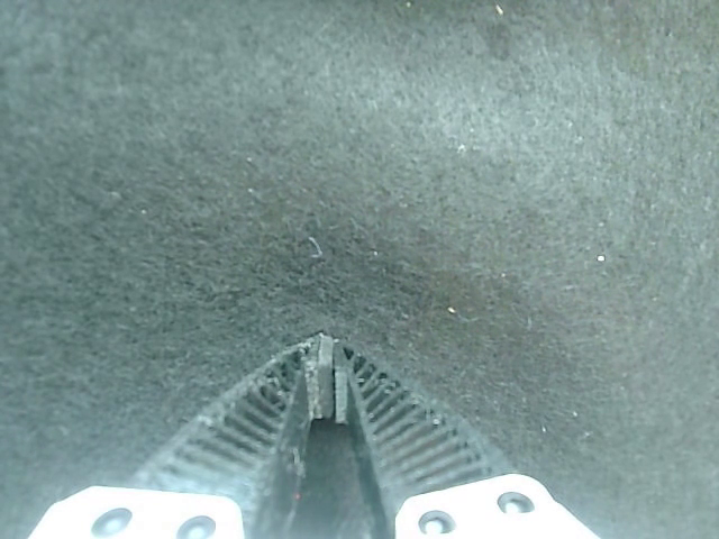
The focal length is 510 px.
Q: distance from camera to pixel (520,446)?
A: 13.0 cm
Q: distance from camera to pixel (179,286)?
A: 12.3 cm
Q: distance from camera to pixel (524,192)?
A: 13.1 cm
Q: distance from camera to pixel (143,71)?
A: 12.2 cm
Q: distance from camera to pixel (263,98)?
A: 12.4 cm
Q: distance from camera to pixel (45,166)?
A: 12.0 cm
